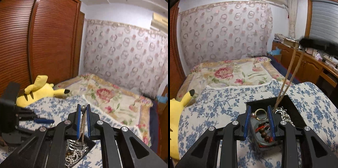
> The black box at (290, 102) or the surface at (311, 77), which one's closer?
The black box at (290, 102)
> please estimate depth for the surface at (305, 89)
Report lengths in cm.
Roughly 33.3 cm
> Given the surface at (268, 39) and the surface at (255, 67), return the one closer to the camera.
The surface at (255, 67)
